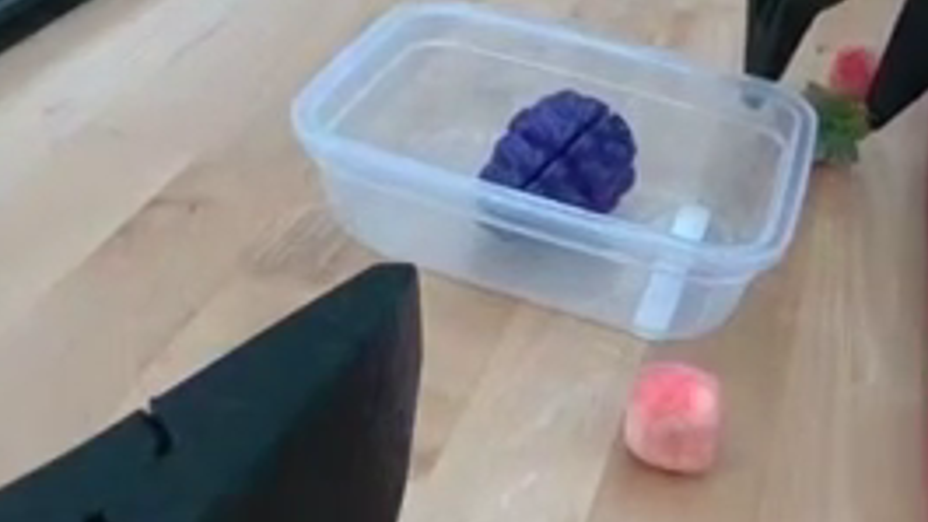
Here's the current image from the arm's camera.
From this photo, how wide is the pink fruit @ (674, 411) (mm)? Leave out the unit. 26
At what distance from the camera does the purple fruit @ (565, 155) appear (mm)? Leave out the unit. 398
